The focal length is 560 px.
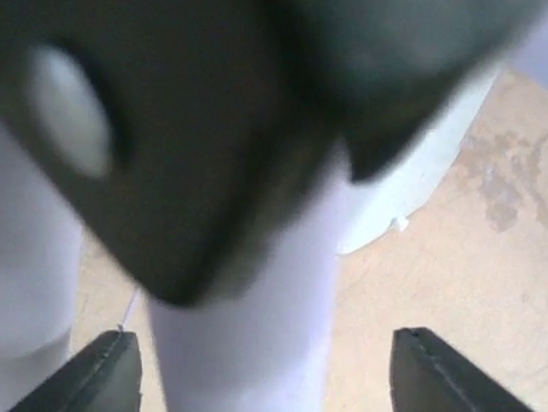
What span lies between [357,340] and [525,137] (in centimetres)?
29.4

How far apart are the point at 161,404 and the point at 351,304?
134mm

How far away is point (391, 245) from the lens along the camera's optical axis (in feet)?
1.314

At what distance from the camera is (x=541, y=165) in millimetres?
507

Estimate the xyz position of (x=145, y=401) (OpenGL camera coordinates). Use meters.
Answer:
(-0.066, -0.100, -0.291)

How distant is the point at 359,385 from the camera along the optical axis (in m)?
0.335

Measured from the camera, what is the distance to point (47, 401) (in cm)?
6.8

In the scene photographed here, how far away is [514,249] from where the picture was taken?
437 mm

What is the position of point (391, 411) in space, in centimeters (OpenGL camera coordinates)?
(6.8, -11.9, -33.3)

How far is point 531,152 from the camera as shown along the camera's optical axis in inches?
20.21

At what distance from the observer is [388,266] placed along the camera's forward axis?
0.389m

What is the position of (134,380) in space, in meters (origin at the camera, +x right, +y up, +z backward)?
(-0.024, -0.029, -0.095)

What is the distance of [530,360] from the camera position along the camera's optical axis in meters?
0.385

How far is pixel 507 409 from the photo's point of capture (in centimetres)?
6.6
